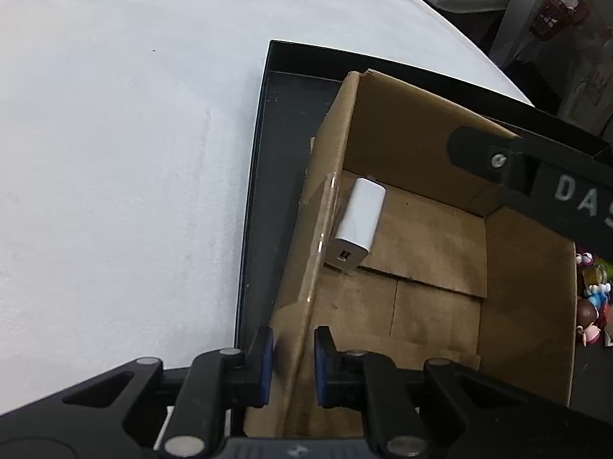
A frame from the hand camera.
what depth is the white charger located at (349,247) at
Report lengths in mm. 209mm
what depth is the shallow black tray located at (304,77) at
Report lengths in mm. 296mm
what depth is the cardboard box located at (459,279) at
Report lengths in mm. 249mm
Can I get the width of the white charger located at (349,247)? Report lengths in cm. 2cm
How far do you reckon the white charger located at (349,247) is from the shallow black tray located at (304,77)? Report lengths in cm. 17cm
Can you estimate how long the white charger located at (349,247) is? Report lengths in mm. 56mm
